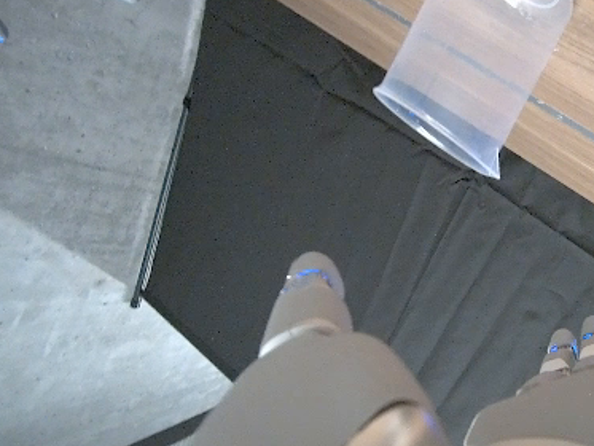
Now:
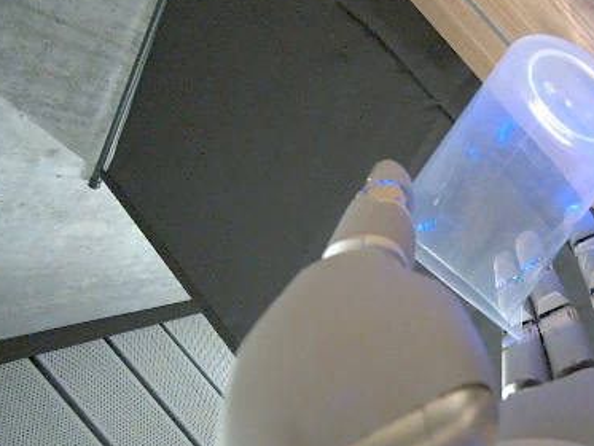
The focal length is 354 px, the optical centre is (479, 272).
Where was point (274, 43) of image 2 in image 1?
[278, 139]
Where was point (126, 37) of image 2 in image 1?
[153, 169]
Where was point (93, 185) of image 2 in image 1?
[134, 305]
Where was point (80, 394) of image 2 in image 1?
out of view
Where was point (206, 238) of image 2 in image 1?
[240, 323]
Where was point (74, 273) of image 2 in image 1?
[121, 394]
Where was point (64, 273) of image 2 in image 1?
[113, 396]
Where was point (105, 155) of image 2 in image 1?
[143, 275]
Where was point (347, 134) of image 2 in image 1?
[351, 195]
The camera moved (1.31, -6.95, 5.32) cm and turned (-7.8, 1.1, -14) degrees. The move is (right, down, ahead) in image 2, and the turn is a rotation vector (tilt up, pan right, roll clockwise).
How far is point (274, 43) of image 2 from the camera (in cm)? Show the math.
Same point in image 1: (278, 139)
Lens distortion: small, but non-square pixels can throw off triangulation
Depth ≈ 57.6 cm
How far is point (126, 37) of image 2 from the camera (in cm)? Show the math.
Same point in image 1: (153, 169)
Lens distortion: small, but non-square pixels can throw off triangulation
Depth ≈ 61.5 cm
